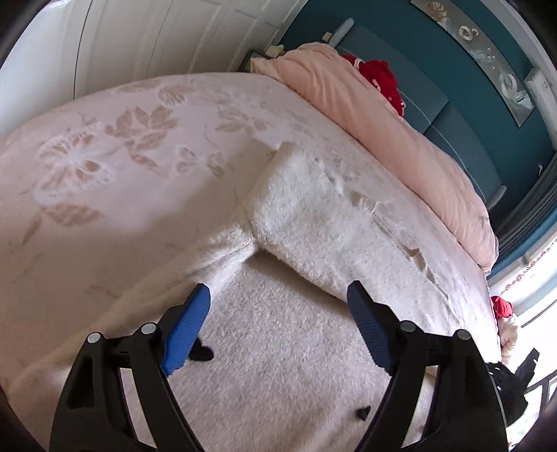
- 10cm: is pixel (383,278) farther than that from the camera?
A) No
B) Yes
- B
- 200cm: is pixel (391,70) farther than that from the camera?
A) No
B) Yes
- A
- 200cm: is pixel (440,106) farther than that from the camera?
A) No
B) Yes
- A
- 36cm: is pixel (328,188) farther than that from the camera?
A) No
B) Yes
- A
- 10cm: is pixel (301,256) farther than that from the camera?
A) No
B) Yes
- B
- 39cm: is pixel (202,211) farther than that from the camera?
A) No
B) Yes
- A
